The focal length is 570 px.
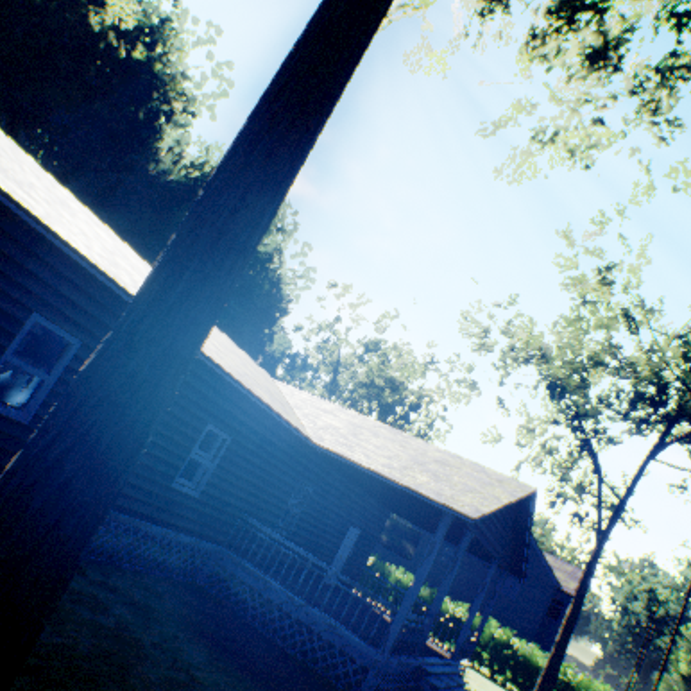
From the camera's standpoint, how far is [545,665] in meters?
27.5

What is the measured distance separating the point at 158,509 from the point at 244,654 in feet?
11.4

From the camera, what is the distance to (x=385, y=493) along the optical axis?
1730 cm

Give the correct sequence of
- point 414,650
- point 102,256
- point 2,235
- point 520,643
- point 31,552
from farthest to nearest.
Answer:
point 520,643, point 414,650, point 102,256, point 2,235, point 31,552

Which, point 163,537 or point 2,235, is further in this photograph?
point 163,537

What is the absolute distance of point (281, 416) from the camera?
1277cm

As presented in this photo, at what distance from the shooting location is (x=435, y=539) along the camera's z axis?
41.9ft

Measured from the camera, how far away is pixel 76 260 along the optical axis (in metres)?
7.72

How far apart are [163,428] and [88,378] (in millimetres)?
8341

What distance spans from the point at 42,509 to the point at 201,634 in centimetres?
843

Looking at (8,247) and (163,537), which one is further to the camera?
(163,537)

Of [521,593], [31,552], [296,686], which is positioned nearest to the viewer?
[31,552]

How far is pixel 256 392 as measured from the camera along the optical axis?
1210 centimetres

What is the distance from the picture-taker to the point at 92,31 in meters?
31.1

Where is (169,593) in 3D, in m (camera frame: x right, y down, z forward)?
(-3.82, 5.36, 12.04)

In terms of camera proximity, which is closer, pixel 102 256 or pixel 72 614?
pixel 72 614

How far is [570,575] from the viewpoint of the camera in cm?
4301

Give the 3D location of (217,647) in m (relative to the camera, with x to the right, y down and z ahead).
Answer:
(-2.39, 5.60, 10.37)

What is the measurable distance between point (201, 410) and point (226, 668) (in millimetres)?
5141

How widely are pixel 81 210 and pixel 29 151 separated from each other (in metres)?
43.0

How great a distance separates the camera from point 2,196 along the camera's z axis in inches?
264

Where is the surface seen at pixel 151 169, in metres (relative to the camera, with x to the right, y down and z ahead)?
(-15.45, -13.87, 44.87)

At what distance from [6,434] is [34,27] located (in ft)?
114
